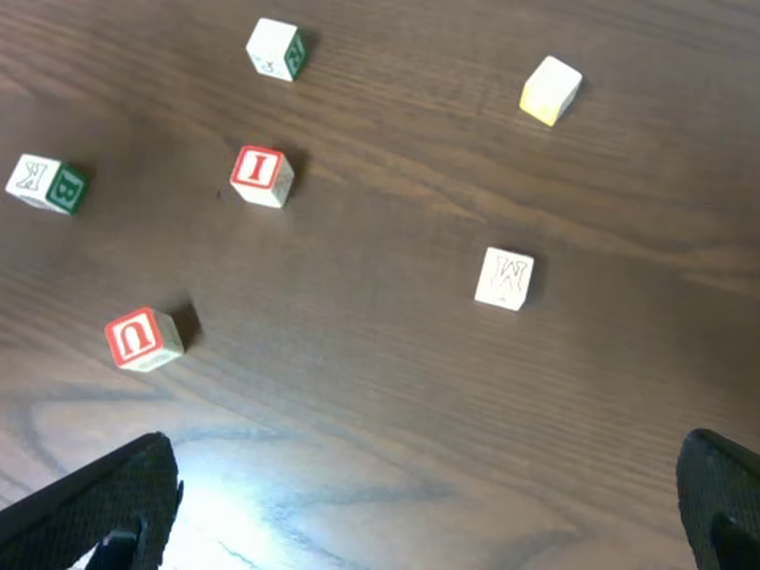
### If someone pokes the right side of the pale block at column 507, row 269 from the camera's perspective, does it slide closer or farther with respect to the green-sided block at column 67, row 190?
closer

### If this photo were printed on thin paper and viewed from the front, which side would the green-sided block at column 67, row 190 be on, left or right?
left

### Swinging the camera right or left would put the pale block at column 507, row 269 farther from the centre of view. Which is it?
left

